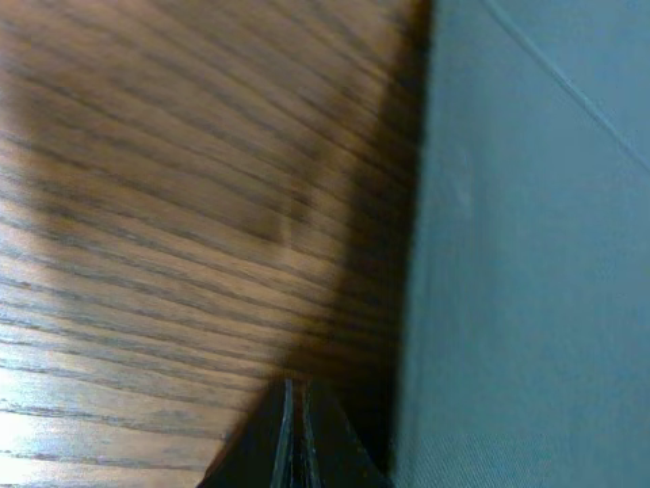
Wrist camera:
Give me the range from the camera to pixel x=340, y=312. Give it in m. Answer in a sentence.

Pixel x=340, y=312 lies at roughly 0.144 metres from the camera.

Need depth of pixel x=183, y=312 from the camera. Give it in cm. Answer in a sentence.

The estimated depth of pixel x=183, y=312 from the camera is 11.4 centimetres.

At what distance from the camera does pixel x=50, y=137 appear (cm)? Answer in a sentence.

Seen from the camera, pixel x=50, y=137 lies at a depth of 8.4 centimetres.

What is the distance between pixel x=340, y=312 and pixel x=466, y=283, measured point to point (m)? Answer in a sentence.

A straight line from pixel x=340, y=312 to pixel x=466, y=283 would be 0.042 metres long.

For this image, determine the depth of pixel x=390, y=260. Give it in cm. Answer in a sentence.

Pixel x=390, y=260 is at a depth of 14.7 centimetres.

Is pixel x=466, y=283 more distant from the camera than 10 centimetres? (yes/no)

yes

